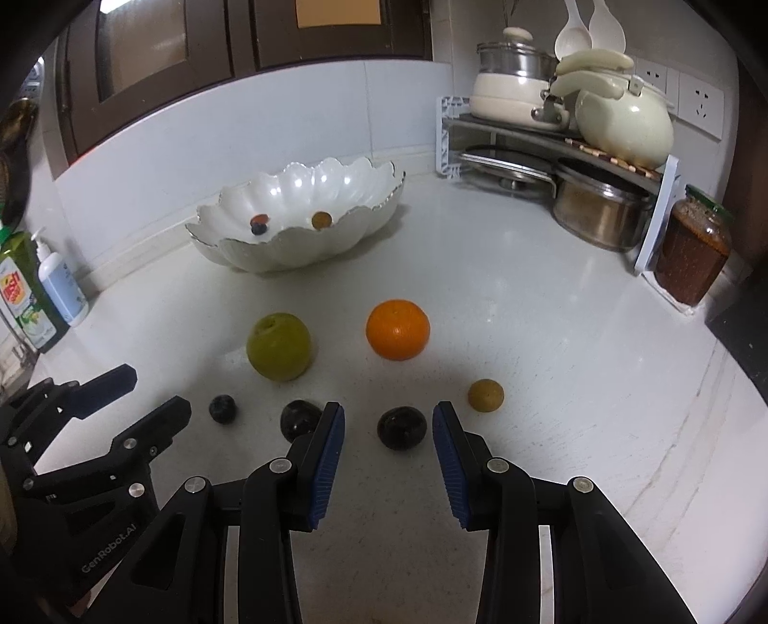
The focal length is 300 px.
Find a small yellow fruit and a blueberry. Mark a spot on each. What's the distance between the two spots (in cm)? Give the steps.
Small yellow fruit: at (485, 395), depth ≈ 17.2 cm
Blueberry: at (223, 409), depth ≈ 17.8 cm
Gap in the image plane ≈ 17.5 cm
Depth gap = 17.8 - 17.2 = 0.6 cm
Distance = √(gap in the image plane² + depth gap²) = √(17.5² + 0.6²) = 17.5 cm
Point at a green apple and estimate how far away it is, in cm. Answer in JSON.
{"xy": [279, 347], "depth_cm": 18.3}
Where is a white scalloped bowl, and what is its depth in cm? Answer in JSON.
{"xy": [288, 250], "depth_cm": 25.4}
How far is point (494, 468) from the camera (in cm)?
7.3
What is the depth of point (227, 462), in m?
0.163
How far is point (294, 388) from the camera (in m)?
0.205
